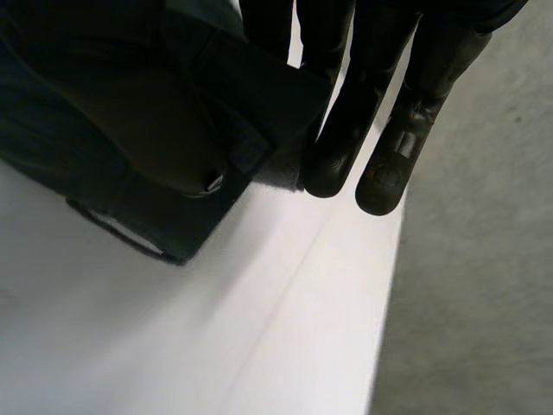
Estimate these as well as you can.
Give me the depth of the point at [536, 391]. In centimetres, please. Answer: 81.3
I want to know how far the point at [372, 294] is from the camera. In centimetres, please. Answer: 40.9
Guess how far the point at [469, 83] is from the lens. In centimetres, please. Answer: 58.9
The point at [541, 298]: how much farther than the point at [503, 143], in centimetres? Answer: 9.9
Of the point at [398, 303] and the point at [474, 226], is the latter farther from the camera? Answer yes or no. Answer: No.
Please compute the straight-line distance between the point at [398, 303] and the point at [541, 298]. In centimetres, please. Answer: 29.3
